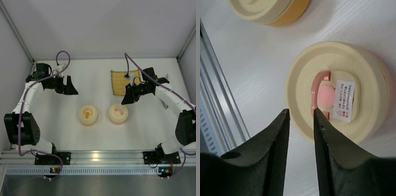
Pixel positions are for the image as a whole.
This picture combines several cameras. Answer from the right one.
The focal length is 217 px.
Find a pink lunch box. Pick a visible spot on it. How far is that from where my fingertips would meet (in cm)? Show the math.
Where the fingertips would meet: pixel (300, 112), depth: about 14.9 cm
Pink lunch box: pixel (336, 93), depth: about 21.9 cm
Ahead = object depth - fingertip depth = 21.9 - 14.9 = 7.0 cm
Right of the fingertips: about 3.5 cm
Down from the fingertips: about -0.9 cm
Distance = sqrt(ahead^2 + right^2 + down^2) = sqrt(7.0^2 + 3.5^2 + (-0.9)^2) = 7.9 cm
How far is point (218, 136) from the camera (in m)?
0.438
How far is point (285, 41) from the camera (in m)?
0.337
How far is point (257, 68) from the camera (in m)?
0.373
